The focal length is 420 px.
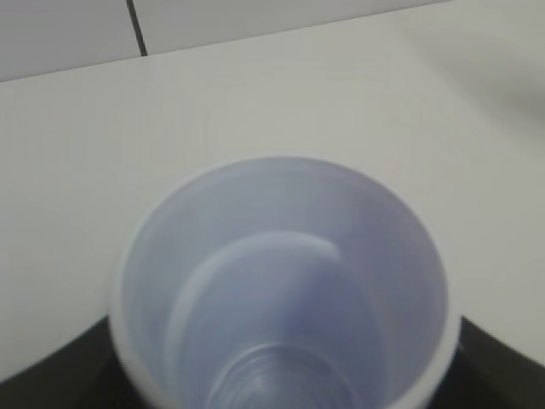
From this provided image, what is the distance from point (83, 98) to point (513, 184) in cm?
28.2

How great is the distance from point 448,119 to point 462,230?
0.091 meters

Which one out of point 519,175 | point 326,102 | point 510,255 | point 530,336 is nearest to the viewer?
point 530,336

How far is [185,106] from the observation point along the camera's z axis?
0.291 metres

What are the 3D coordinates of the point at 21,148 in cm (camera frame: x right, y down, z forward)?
(-15.9, -2.7, 26.8)

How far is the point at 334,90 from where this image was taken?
0.294 m

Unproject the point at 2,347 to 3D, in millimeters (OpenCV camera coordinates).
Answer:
(-110, 64, 173)

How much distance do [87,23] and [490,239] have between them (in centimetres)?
30.9

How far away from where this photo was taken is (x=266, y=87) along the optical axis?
303 millimetres

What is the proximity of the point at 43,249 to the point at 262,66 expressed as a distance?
7.90 inches

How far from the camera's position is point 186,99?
0.297 m

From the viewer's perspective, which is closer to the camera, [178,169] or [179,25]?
[178,169]

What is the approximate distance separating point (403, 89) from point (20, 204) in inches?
9.75

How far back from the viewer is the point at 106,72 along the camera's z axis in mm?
330

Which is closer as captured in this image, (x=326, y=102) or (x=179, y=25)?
(x=326, y=102)

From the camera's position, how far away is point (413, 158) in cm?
23.8

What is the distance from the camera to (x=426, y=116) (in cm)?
26.6

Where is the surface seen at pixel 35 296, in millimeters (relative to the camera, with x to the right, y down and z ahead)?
(-106, 47, 189)

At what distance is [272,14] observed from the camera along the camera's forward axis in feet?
1.156

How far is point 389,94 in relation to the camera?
28.6cm

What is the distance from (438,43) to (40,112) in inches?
11.86

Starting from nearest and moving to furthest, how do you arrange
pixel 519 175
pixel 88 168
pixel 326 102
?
1. pixel 519 175
2. pixel 88 168
3. pixel 326 102

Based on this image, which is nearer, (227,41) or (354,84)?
(354,84)
